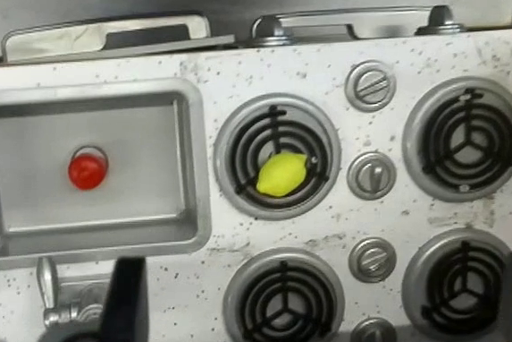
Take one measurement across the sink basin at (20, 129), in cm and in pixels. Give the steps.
Real span: about 18.3 cm
Opposite edges: (73, 86), (87, 260)
Apparent span = sqrt((87 - 73)^2 + (260 - 86)^2) = 175 px
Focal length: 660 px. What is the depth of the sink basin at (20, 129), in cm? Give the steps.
Distance from the camera = focal length * real span / apparent span = 660 * 18.3 / 175 = 69.0 cm
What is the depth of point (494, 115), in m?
0.687
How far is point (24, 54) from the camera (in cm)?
74.9
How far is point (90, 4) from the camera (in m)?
1.132
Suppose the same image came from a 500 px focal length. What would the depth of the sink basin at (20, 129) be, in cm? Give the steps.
Distance from the camera = focal length * real span / apparent span = 500 * 18.3 / 175 = 52.3 cm
